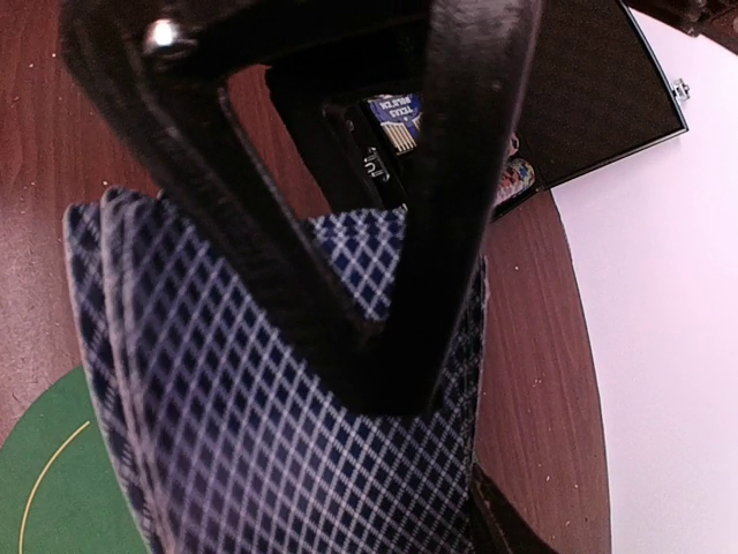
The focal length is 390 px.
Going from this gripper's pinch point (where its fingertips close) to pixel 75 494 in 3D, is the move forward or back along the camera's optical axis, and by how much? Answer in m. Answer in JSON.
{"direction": "forward", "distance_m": 0.097}

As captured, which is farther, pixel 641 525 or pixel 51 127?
pixel 641 525

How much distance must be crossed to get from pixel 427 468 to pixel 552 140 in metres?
0.45

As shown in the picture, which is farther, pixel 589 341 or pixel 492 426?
pixel 589 341

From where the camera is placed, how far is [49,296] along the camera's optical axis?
20.8 centimetres

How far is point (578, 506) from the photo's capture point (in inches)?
18.06

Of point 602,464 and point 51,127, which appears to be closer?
point 51,127

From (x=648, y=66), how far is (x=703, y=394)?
0.42 metres

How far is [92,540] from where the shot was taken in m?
0.18

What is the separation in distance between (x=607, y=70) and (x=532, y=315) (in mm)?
310

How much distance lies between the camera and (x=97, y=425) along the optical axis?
210 millimetres

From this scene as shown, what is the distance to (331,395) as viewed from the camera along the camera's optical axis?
6.6 cm

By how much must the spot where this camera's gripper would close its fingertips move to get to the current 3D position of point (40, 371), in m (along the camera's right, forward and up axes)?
(-0.232, 0.105, -0.012)

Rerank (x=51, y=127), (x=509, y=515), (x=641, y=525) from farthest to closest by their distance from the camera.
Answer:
(x=641, y=525) → (x=51, y=127) → (x=509, y=515)

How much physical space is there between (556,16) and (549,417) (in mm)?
492

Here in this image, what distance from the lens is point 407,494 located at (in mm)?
69

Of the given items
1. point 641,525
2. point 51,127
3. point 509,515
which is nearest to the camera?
point 509,515

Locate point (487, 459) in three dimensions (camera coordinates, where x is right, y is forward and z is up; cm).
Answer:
(12.2, 38.0, -20.1)

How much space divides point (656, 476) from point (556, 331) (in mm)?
314

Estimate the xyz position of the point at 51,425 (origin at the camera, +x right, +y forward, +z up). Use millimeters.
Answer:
(-223, 192, -104)

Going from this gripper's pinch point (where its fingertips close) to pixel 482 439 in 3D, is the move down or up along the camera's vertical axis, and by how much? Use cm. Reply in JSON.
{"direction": "down", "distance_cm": 12.0}

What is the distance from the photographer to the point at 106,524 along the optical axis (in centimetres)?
19.5

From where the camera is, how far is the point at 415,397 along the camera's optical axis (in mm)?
67

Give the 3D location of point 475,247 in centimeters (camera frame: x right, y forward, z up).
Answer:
(1.4, 5.2, 0.4)

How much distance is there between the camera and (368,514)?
0.213 ft

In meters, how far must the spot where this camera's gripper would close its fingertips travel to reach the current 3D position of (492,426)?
0.34

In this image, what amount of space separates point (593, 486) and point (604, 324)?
25.8 centimetres
